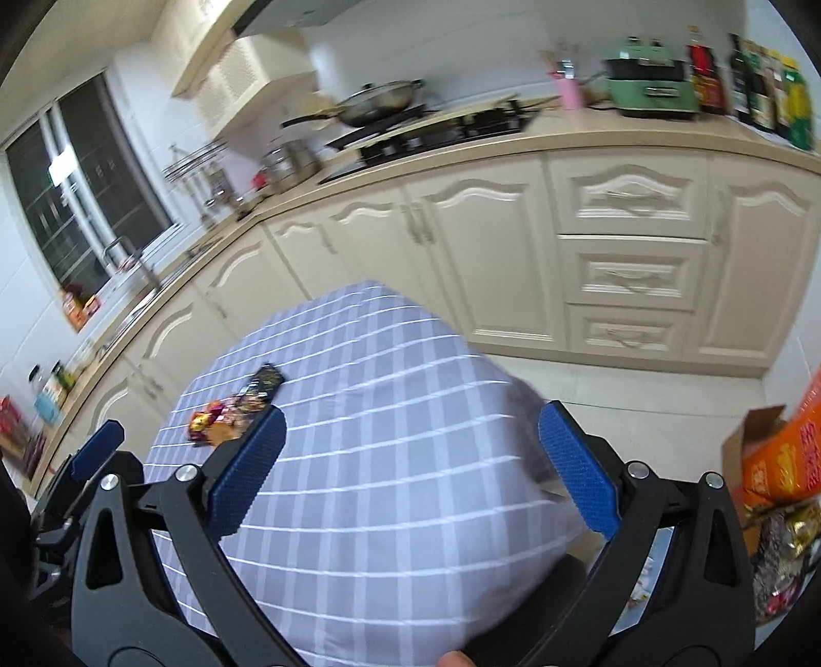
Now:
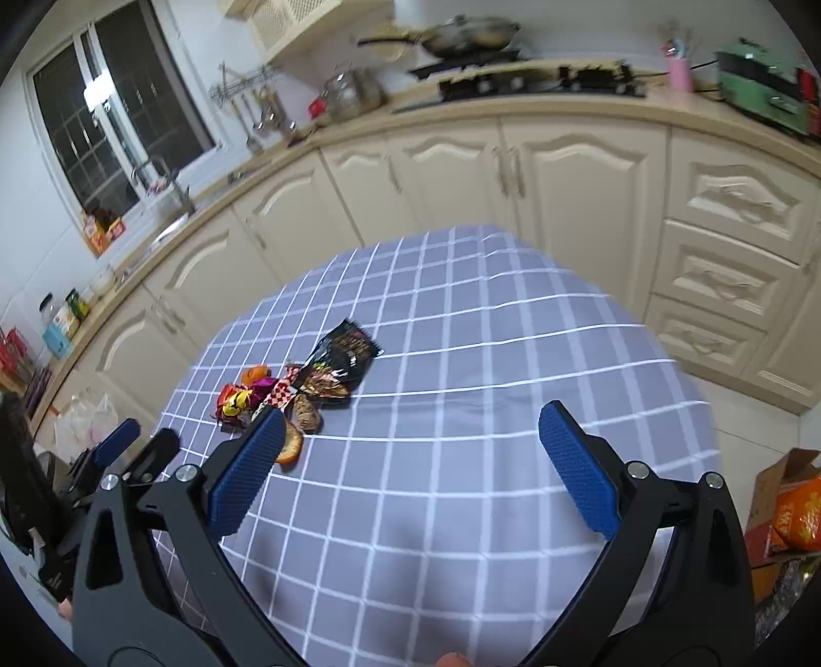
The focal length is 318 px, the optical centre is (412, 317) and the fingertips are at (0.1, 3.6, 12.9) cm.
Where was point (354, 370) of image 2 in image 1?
[270, 392]
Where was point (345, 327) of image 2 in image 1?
[266, 367]
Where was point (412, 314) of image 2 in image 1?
[308, 353]
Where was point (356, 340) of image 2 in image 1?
[271, 374]
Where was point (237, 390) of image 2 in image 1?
[201, 414]
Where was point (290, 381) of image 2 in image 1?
[234, 405]
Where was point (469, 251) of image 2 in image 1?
[350, 303]
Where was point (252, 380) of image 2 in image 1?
[211, 408]
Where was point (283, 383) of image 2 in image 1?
[229, 407]
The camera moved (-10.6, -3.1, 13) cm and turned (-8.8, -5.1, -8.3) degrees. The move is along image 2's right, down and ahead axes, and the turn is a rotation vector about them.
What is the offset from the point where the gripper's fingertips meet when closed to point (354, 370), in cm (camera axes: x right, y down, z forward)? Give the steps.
Match in image 1: (270, 392)
Lens distortion: too large to triangulate
Depth by eye ≈ 25.3 cm
Right of the camera ≈ -4.8 cm
Down from the camera ≈ 4.3 cm
From the fingertips = (right, down, depth) - fingertips = (-4.8, 4.3, 25.3) - (0.1, 3.6, 12.9) = (-4.9, 0.7, 12.4) cm
Between the fingers? no
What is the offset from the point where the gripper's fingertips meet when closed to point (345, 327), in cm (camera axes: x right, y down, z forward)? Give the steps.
Match in image 1: (266, 367)
Lens distortion: too large to triangulate
Depth by eye ≈ 28.7 cm
Right of the camera ≈ -6.2 cm
Down from the camera ≈ 0.9 cm
From the fingertips = (right, down, depth) - fingertips = (-6.2, 0.9, 28.7) - (0.1, 3.6, 12.9) = (-6.3, -2.7, 15.8) cm
Between the fingers? no
